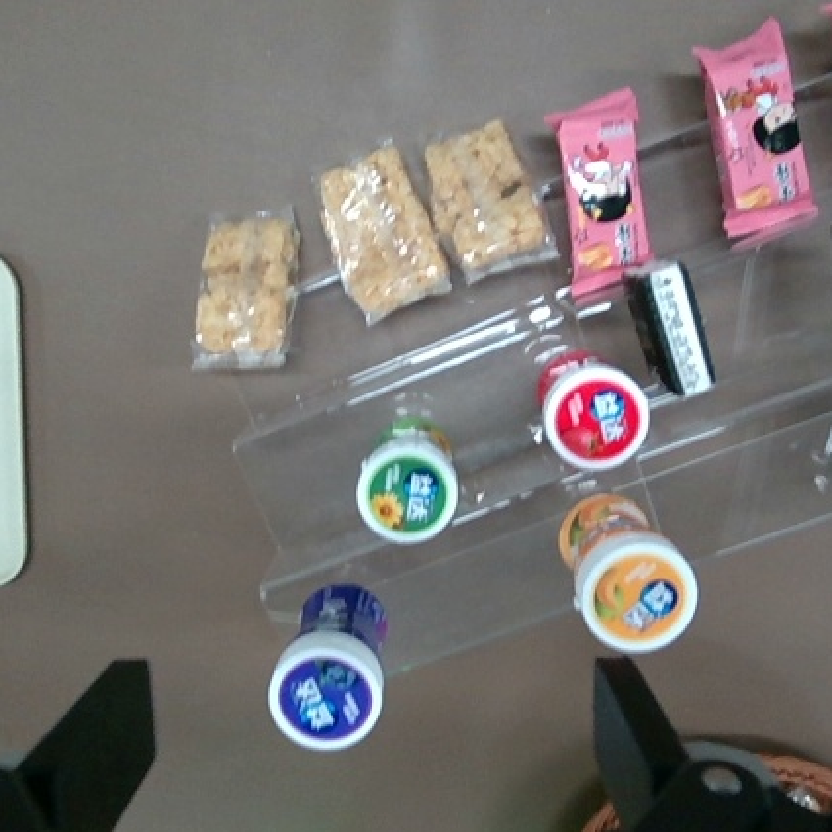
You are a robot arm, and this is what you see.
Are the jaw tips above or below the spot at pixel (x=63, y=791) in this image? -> above
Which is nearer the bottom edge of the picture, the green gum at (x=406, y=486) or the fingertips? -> the fingertips
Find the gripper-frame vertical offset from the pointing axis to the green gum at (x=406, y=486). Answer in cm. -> down by 2.3
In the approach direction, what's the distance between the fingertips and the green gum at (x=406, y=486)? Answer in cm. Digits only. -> 25.4
